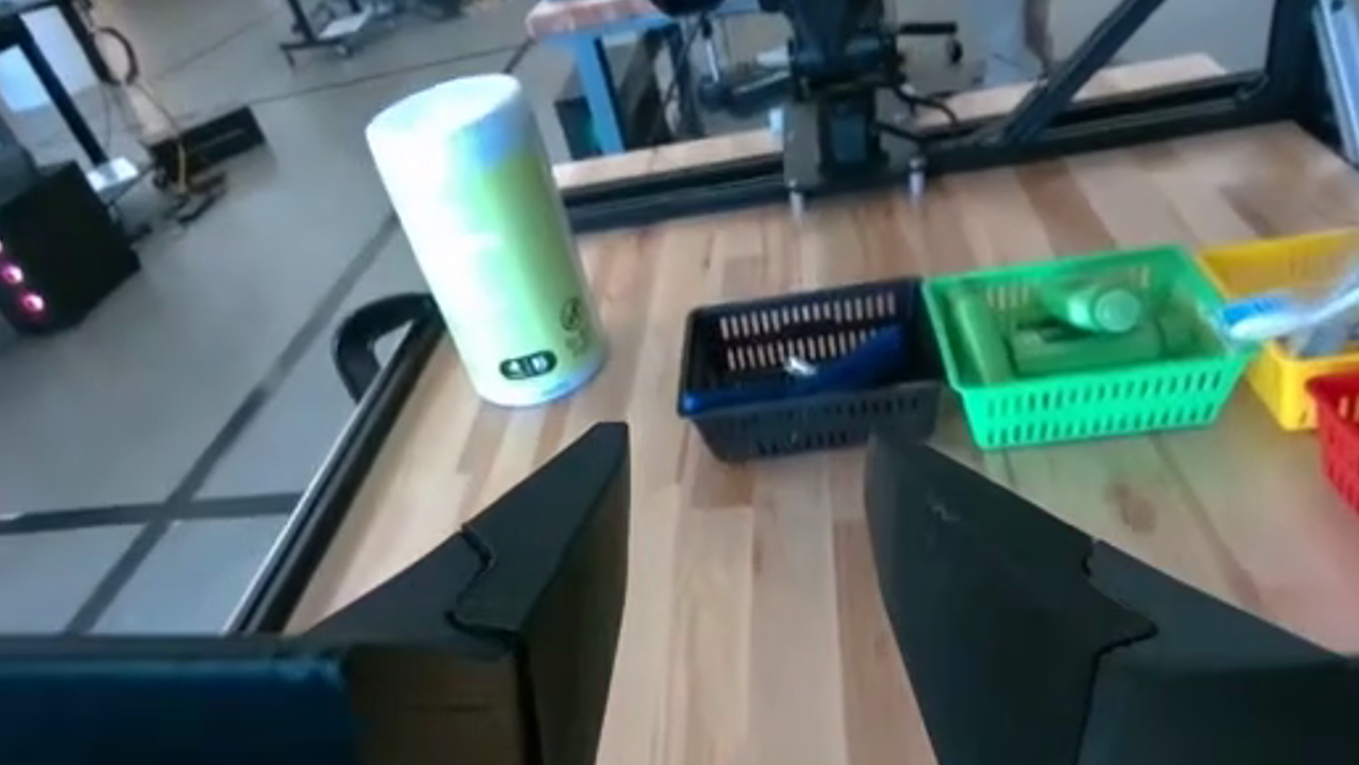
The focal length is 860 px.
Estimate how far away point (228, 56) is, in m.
5.078
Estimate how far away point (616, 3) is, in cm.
181.5
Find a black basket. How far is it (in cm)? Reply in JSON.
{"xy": [811, 325], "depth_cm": 58.3}
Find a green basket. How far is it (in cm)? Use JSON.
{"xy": [1162, 394], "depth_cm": 45.5}
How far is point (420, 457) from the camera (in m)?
0.619
